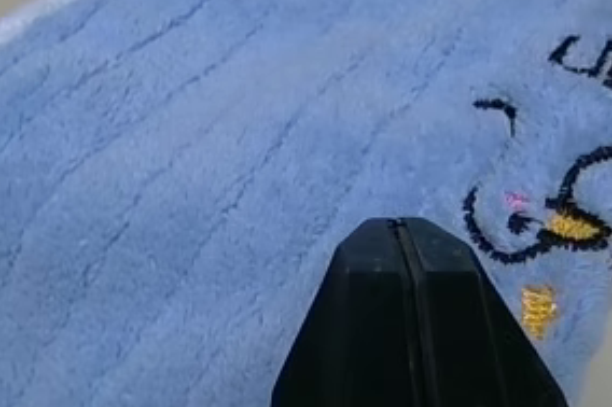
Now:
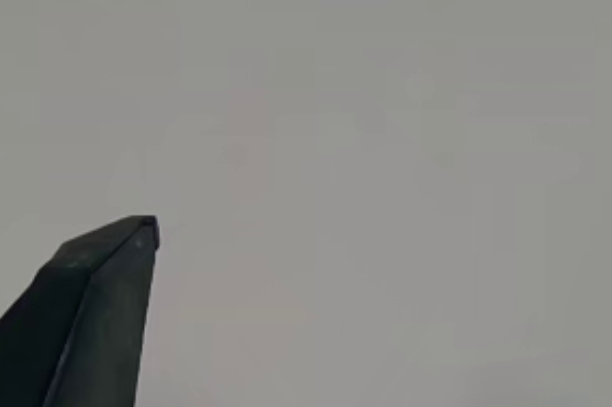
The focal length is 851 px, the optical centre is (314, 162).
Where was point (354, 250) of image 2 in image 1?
out of view
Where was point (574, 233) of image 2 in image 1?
out of view
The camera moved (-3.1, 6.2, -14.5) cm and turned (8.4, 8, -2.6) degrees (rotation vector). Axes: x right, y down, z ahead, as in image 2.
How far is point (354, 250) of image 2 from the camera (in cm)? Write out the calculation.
In image 1: out of view, so can't triangulate
Depth ≈ 23.2 cm
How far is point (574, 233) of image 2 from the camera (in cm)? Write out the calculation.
In image 1: out of view, so can't triangulate
Depth ≈ 23.0 cm
